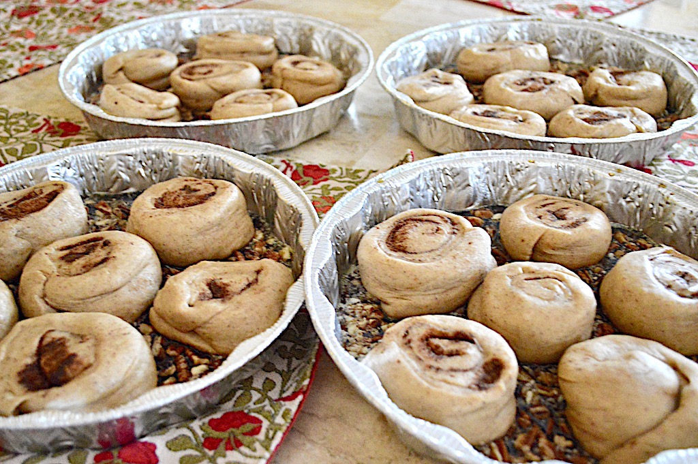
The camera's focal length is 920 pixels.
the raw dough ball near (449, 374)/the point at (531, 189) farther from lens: point at (531, 189)
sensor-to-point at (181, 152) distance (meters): 0.535
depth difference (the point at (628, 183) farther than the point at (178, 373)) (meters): 0.075
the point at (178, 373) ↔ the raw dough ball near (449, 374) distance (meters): 0.125
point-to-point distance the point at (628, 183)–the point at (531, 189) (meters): 0.053
